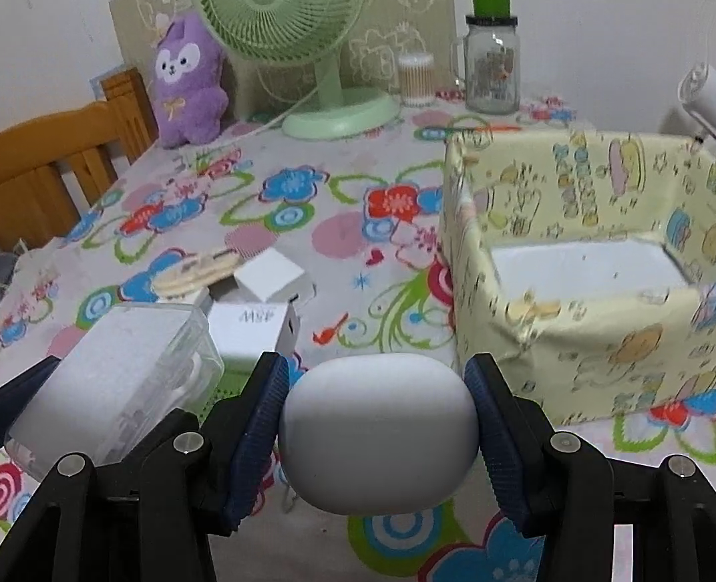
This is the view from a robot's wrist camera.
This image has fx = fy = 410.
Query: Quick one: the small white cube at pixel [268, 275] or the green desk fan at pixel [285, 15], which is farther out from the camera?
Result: green desk fan
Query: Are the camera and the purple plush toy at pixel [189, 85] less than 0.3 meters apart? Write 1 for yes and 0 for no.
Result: 0
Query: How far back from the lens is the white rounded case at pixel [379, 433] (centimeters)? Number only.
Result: 9.7
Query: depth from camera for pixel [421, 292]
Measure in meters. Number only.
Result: 0.283
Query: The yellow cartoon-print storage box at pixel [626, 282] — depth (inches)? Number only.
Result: 9.6
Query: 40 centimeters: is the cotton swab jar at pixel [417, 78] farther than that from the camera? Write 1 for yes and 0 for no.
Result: 1
